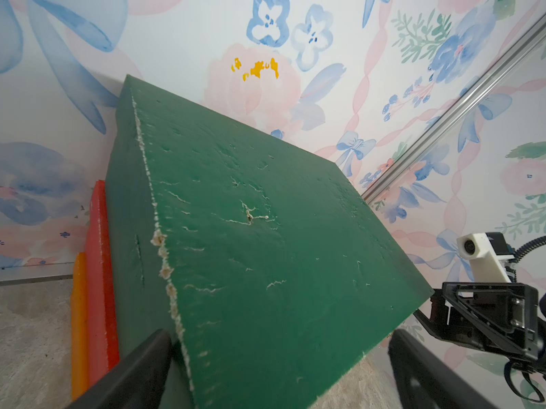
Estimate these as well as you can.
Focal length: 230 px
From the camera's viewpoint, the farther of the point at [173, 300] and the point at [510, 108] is the point at [510, 108].
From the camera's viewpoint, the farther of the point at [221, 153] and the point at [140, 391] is the point at [221, 153].
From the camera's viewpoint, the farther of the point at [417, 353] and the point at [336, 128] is the point at [336, 128].
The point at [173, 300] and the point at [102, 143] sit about 28.6 cm from each other.
